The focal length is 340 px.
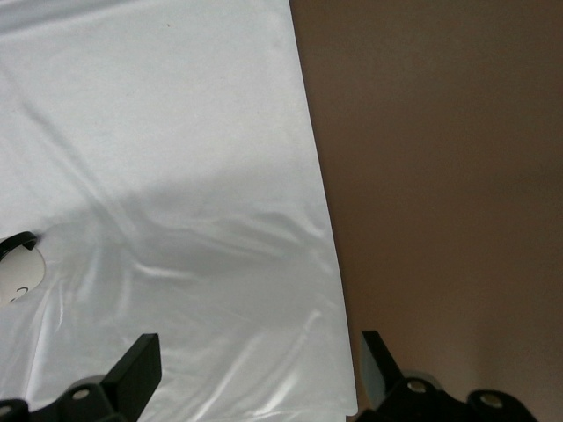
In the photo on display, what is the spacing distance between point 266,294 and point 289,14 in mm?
368

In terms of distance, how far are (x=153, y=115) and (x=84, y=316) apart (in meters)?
0.343

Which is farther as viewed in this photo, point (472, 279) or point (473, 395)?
point (472, 279)

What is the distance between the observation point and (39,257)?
51.5cm

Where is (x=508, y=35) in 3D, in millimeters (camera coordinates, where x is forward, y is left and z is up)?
(384, -255, 201)

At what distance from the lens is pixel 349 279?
482 millimetres

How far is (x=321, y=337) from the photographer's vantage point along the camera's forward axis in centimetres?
50.8

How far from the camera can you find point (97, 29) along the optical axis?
418 mm

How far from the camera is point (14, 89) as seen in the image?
44.6 cm

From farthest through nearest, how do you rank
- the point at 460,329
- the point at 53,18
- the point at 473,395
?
the point at 460,329
the point at 53,18
the point at 473,395

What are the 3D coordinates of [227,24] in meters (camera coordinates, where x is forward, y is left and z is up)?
(0.405, 0.067, 0.226)

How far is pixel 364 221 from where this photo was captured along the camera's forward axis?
457mm

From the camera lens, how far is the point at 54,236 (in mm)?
503

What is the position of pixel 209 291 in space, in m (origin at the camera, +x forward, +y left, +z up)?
(0.506, 0.110, -0.118)

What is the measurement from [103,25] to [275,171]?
0.278 m

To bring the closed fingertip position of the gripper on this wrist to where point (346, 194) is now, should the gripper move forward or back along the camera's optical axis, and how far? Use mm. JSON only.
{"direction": "forward", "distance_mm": 286}

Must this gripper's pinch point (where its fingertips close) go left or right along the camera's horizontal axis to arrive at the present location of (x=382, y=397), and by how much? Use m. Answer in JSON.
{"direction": "right", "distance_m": 0.044}

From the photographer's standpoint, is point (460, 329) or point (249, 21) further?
point (460, 329)

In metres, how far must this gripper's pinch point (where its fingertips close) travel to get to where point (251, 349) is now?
0.396

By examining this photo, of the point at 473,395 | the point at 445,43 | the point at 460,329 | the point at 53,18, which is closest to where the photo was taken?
the point at 473,395

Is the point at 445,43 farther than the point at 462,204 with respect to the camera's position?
No

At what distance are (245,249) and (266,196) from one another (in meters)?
0.083

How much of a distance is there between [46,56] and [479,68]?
0.536 metres

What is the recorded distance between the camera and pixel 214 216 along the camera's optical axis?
1.553ft

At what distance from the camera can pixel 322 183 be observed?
44.7 cm

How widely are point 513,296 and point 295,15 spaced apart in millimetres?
469

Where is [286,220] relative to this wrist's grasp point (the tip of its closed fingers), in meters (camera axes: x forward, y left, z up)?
(0.301, -0.014, 0.049)
